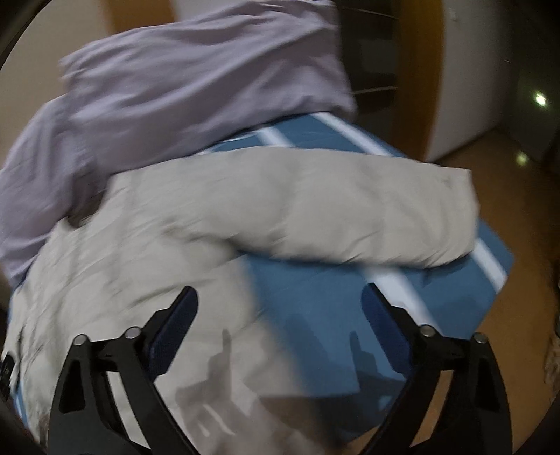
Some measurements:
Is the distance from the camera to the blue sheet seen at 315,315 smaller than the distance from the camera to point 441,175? Yes.
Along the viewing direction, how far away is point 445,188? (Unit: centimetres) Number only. 19.5
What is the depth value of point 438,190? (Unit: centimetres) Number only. 19.9
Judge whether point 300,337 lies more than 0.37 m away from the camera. No.
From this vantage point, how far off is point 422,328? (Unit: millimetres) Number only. 64
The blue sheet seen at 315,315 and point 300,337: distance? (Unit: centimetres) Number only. 2.3
